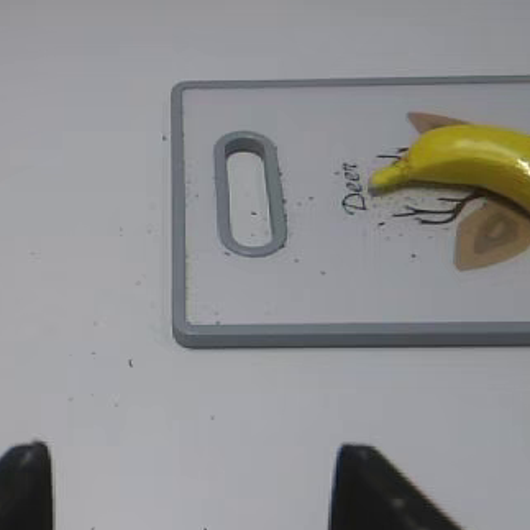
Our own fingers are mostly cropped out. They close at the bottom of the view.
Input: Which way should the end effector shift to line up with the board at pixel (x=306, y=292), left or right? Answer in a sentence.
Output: In this image, the board at pixel (x=306, y=292) sits on the gripper's right.
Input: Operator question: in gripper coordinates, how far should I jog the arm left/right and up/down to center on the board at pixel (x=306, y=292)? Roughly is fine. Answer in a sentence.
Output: The in-plane displacement from the gripper axis to the board at pixel (x=306, y=292) amounts to 67 mm right and 83 mm down.
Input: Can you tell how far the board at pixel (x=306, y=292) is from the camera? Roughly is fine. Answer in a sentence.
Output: The camera is separated from the board at pixel (x=306, y=292) by 440 mm.
